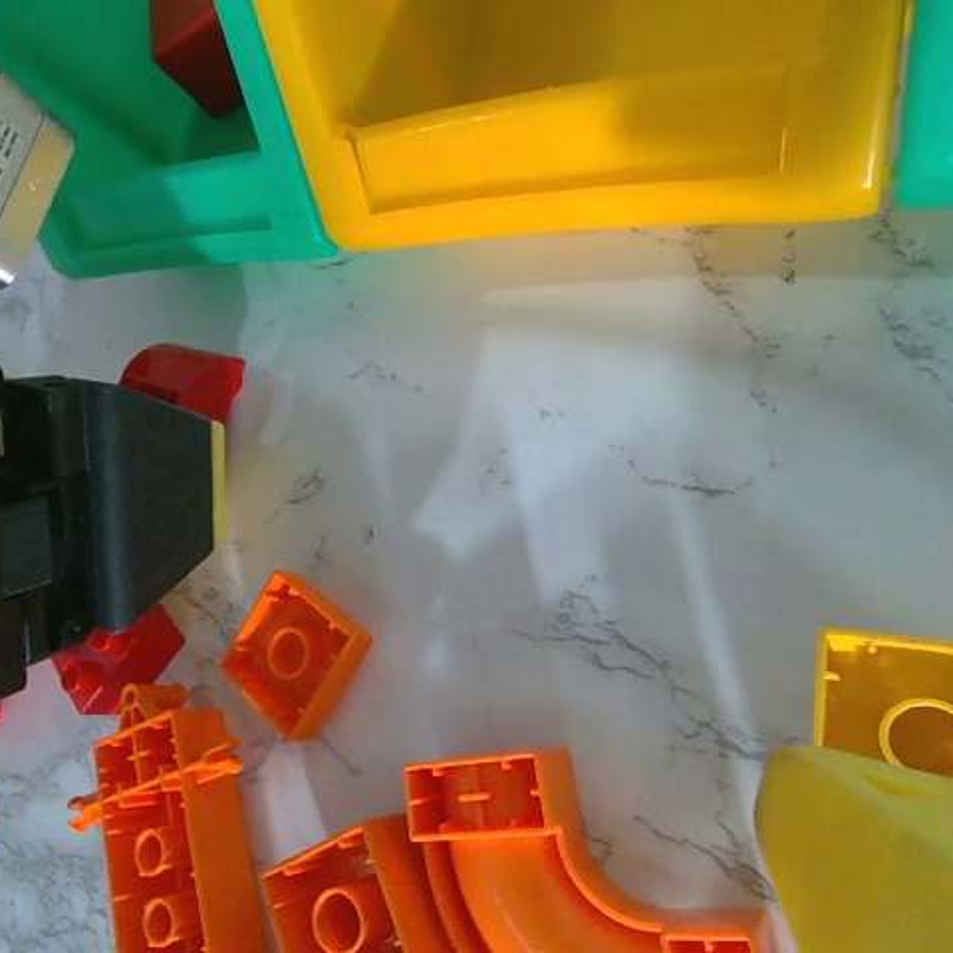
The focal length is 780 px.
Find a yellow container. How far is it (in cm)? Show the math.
Position in the image: (451, 120)
Edge pixels: (292, 125), (888, 125)
Apparent span = 888 - 292 = 596 px
True span ≈ 11.8 cm
Depth = focal length * true span / apparent span = 780 * 11.8 / 596 = 15.4 cm
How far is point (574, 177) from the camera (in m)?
0.161
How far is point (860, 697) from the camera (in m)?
0.127
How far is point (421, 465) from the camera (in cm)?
20.6
